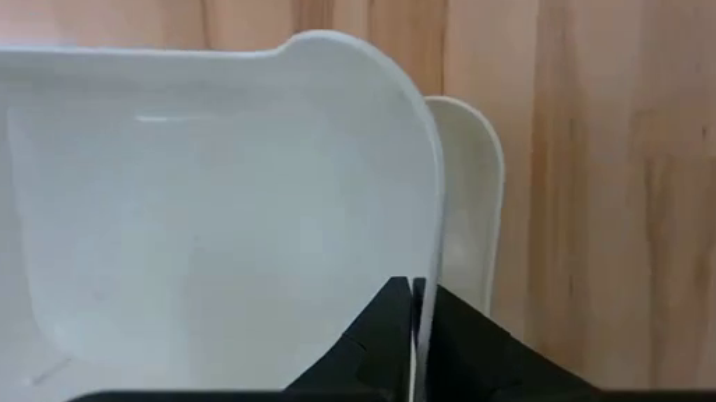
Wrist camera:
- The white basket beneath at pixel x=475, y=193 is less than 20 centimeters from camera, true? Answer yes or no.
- No
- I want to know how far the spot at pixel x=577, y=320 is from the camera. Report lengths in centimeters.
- 26.5 centimeters
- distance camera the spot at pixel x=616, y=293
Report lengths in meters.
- 0.256 meters
